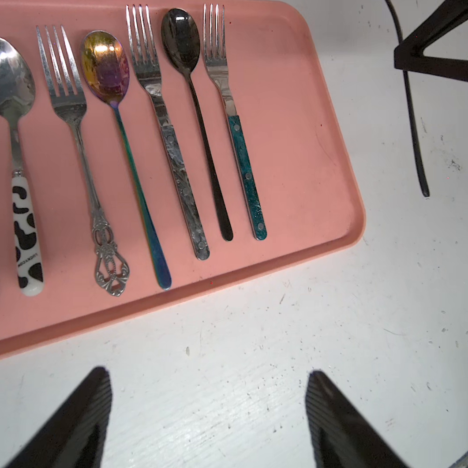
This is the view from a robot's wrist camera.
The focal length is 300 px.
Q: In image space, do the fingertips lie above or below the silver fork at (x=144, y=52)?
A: below
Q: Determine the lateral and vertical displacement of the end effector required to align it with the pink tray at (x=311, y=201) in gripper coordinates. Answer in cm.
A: 11 centimeters right, 4 centimeters down
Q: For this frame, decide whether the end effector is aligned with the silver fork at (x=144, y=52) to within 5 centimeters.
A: nope
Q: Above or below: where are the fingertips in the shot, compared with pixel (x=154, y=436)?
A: above
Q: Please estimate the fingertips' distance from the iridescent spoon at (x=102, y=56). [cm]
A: about 25 centimeters
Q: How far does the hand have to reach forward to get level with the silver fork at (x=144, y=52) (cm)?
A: about 26 centimeters
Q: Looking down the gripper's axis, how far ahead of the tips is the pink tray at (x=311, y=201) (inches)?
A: about 9 inches
